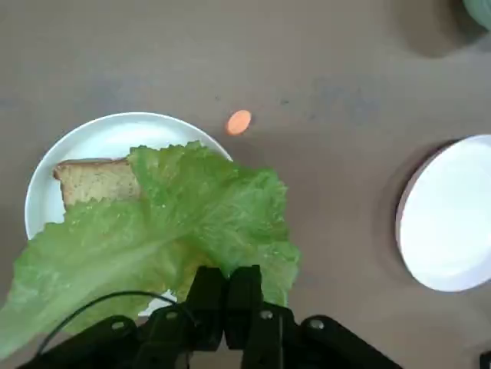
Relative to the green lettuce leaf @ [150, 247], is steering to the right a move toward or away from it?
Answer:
away from
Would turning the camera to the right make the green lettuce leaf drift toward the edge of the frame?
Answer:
yes
